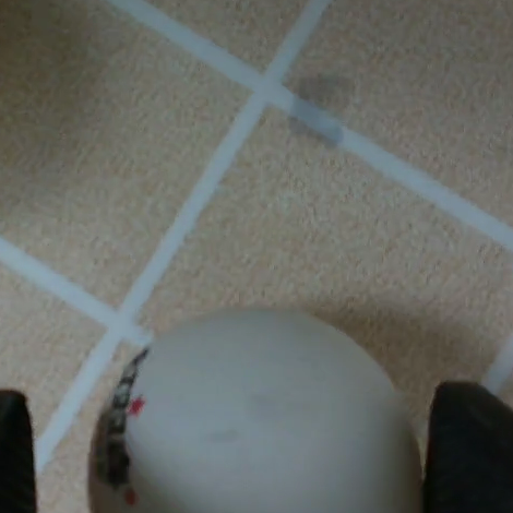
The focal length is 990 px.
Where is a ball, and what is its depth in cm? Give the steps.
Position in the image: (255, 482)
Endpoints: (93, 443), (417, 443)
Size in pixels = 417 - 93 = 324 px
Real size: about 3.7 cm
Distance from the camera = focal length * real size / size in pixels = 990 * 3.7 / 324 = 11.3 cm
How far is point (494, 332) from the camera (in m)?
0.14
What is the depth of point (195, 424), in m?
0.11
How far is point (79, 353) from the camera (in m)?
0.14
